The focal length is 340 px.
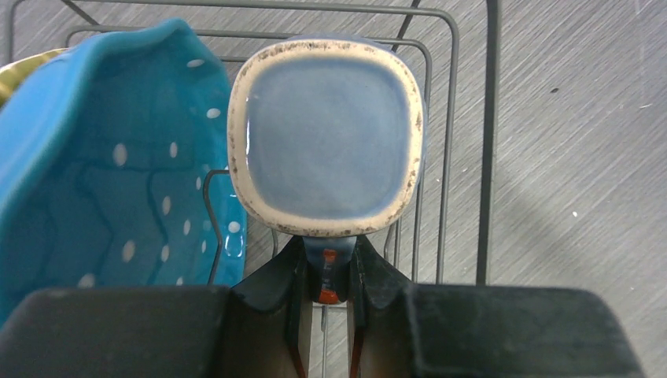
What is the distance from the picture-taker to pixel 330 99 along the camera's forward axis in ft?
0.24

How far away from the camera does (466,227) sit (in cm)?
25.7

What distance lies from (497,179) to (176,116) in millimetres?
221

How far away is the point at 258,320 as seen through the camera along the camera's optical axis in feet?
0.15

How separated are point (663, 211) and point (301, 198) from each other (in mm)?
314

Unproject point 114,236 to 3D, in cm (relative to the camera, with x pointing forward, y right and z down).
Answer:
(11.7, -7.6, 1.6)

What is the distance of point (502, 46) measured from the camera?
25.2 centimetres

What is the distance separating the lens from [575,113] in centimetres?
25.3

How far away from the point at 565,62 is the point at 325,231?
0.27 m

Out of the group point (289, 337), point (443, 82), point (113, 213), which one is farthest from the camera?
point (443, 82)

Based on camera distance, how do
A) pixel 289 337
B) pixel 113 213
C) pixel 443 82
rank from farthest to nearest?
pixel 443 82
pixel 113 213
pixel 289 337

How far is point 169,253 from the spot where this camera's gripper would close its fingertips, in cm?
7.7

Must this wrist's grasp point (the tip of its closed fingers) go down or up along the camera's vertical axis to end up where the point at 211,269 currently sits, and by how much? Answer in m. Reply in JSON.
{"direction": "down", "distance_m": 0.034}

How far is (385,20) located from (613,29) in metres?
0.17

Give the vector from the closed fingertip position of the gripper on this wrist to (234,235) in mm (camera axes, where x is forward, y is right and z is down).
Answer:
(93, -68, 14)

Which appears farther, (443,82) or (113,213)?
(443,82)

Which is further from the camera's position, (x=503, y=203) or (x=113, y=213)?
(x=503, y=203)

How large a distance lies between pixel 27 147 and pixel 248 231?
0.19m

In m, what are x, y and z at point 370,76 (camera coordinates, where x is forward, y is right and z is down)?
(0.071, 0.008, -0.024)

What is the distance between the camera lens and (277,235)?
25.8 centimetres

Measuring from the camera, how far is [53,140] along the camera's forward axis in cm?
7.4

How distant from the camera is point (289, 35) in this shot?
24.8 centimetres

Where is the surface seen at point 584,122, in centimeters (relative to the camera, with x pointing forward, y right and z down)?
(25.3, 18.9, -5.1)

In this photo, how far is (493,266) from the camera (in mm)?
258

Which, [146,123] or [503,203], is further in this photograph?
[503,203]

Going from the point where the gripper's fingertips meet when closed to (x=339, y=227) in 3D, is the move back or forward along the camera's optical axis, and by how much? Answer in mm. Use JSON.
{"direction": "back", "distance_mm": 71}
